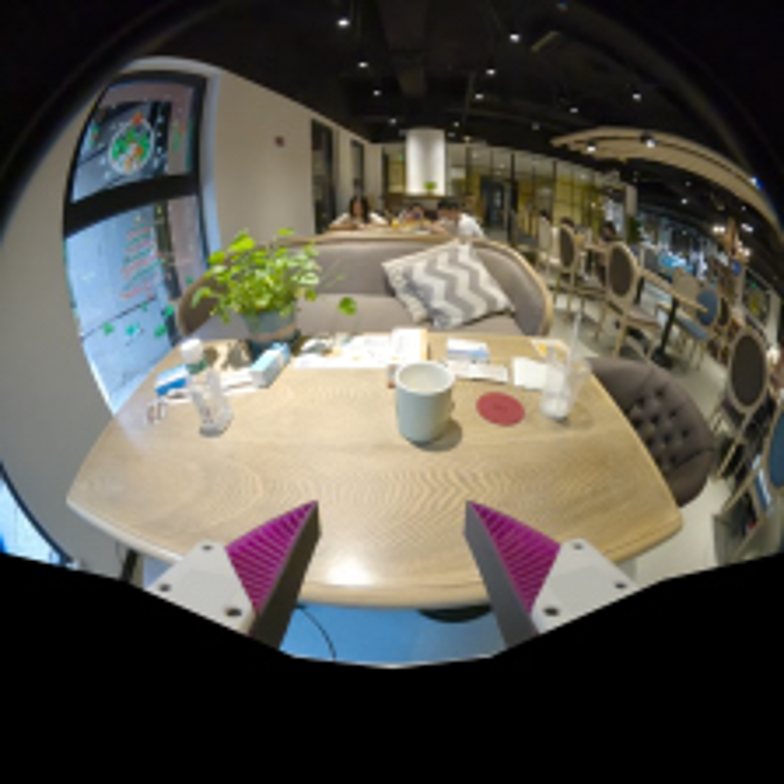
If a divider is placed between the white mug and the green potted plant, on which side of it in the image does the white mug end up, right or left? Answer: Right
Imagine a barrier running down the left edge of the frame. Which would be nearer to it sideways, the white mug or the green potted plant? Answer: The green potted plant
